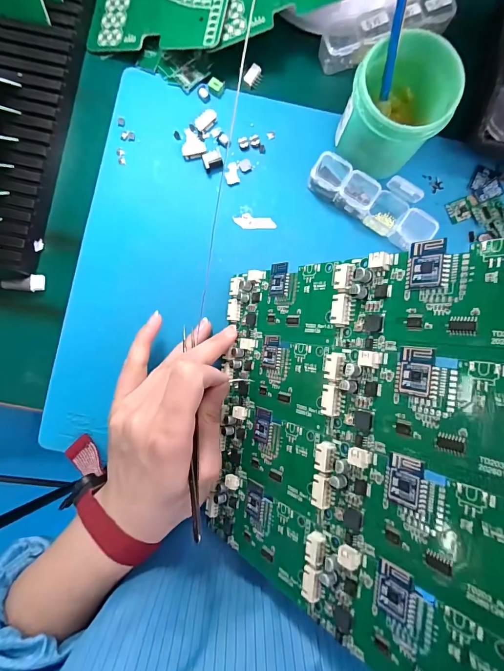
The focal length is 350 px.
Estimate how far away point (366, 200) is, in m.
0.23
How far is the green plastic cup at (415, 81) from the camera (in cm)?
23.7
